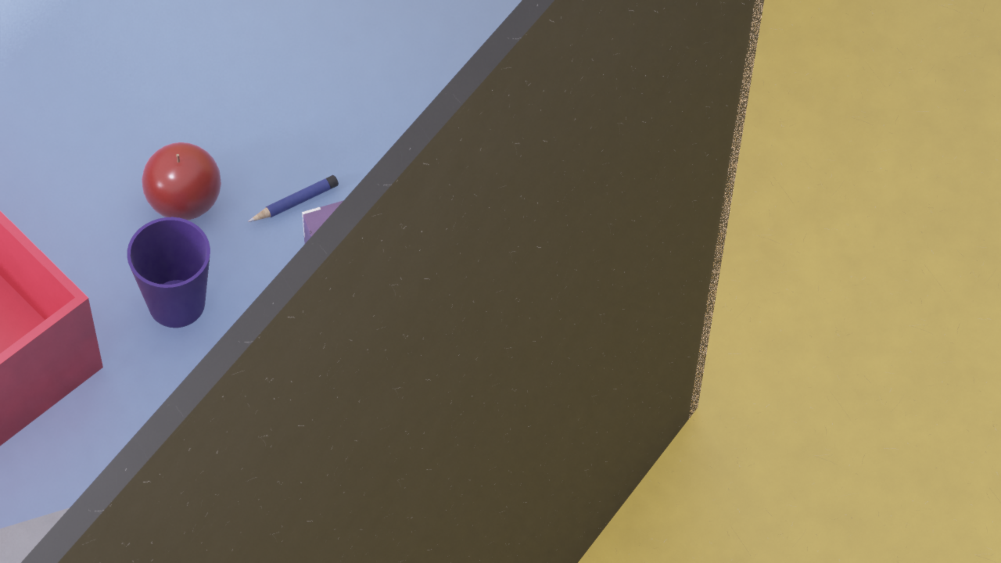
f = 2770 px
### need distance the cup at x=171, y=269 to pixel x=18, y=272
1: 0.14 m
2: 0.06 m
1: 0.14 m

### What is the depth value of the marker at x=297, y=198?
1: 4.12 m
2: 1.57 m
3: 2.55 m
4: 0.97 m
3: 2.55 m

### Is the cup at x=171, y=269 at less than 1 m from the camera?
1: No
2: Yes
1: No

